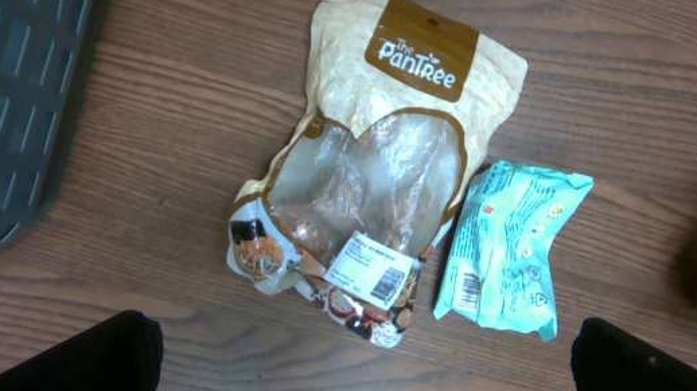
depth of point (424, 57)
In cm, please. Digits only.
28.6
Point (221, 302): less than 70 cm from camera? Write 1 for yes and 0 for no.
1
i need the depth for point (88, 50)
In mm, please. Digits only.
279
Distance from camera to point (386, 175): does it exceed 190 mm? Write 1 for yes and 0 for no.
1
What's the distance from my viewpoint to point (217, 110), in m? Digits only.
0.305
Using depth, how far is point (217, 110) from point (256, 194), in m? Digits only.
0.072
